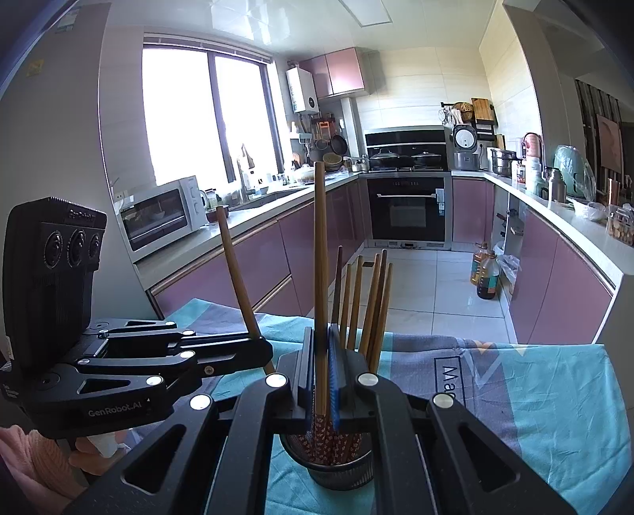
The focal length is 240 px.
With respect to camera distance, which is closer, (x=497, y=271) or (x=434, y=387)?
(x=434, y=387)

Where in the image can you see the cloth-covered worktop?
(534,396)

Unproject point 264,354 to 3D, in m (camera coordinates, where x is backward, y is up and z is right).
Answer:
(-0.139, -0.048, -0.032)

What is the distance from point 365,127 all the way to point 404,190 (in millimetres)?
966

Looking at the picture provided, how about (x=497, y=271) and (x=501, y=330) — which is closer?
(x=501, y=330)

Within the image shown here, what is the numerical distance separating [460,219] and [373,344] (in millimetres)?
2267

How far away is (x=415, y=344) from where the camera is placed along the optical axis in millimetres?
334

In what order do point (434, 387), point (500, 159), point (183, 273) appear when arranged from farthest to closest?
point (500, 159) → point (183, 273) → point (434, 387)

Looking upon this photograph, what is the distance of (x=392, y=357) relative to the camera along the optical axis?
0.325 meters

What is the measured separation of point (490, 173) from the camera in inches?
62.96

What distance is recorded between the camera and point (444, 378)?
271mm

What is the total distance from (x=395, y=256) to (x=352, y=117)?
1646 mm

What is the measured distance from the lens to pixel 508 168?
132.3 cm

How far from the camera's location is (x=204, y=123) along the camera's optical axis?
4.485 ft

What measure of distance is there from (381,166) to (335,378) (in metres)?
2.508

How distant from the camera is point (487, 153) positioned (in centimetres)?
178.2

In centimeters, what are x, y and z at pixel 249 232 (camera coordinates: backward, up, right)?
(-101.1, 18.2, -29.7)

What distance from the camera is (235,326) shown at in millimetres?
459
